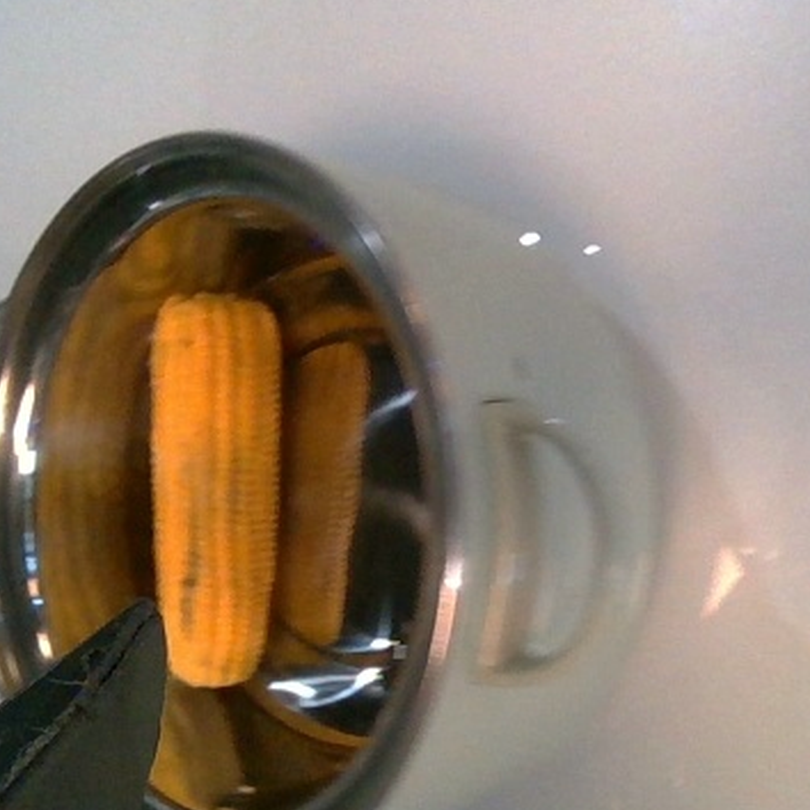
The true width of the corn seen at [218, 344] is 5 cm.
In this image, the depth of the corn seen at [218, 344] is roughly 34 cm.
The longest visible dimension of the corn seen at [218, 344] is 15 cm.
